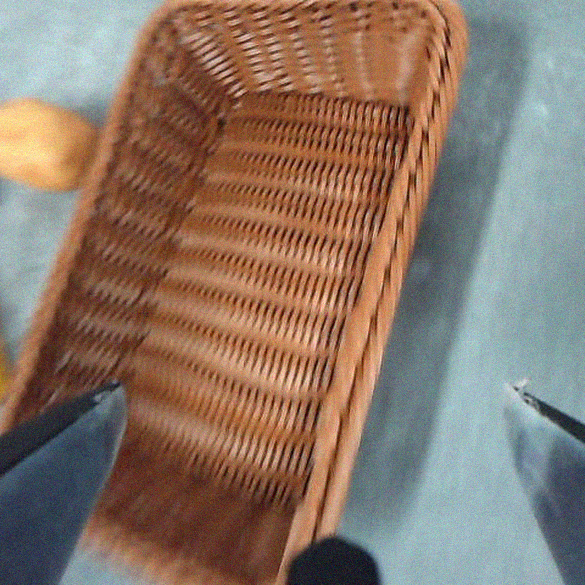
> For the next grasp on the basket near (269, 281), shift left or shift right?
left
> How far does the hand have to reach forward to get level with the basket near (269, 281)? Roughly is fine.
~19 centimeters
